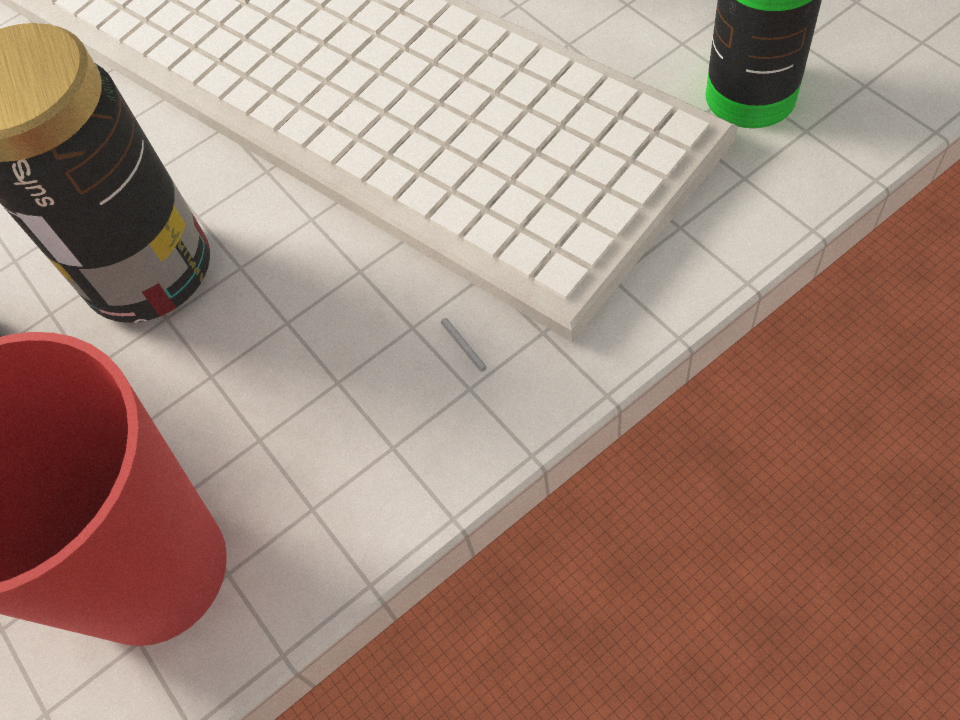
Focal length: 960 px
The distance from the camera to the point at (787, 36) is 40.3 centimetres.
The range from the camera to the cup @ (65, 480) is 35.5 centimetres.
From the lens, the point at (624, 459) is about 126.5 centimetres away.
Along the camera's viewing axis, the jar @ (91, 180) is 35.5 centimetres out.
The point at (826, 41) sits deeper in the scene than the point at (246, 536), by 9.2 centimetres.
